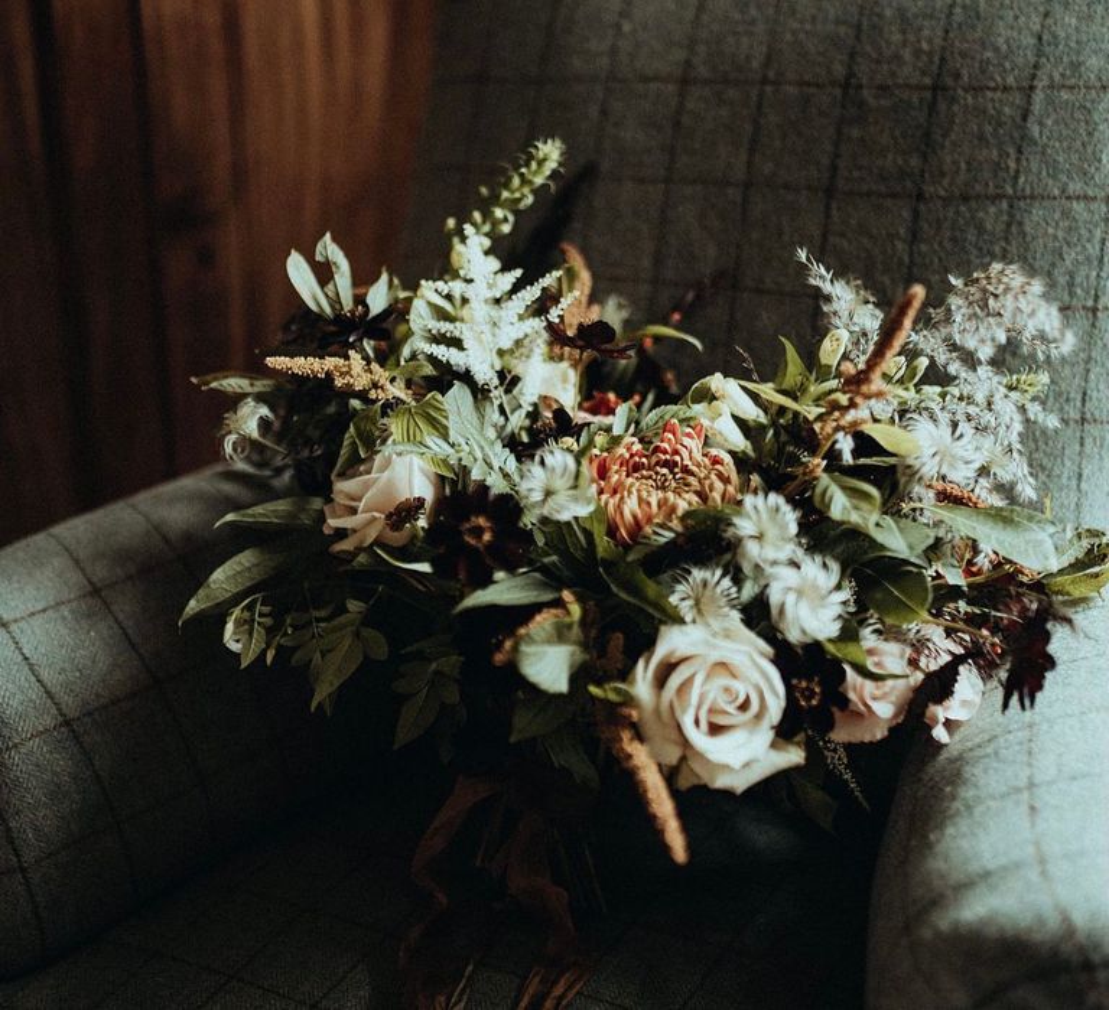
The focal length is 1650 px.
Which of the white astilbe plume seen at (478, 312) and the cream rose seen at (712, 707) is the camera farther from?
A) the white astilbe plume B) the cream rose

A

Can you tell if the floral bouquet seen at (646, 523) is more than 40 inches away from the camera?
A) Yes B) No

B

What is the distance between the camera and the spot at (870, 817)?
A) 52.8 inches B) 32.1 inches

B

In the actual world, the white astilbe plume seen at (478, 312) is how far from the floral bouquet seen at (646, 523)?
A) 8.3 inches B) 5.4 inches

B

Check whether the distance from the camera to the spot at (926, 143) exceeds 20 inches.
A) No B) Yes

B

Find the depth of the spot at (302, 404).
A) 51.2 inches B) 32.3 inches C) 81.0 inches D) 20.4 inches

B

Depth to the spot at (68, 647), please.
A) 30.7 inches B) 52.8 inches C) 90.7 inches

A

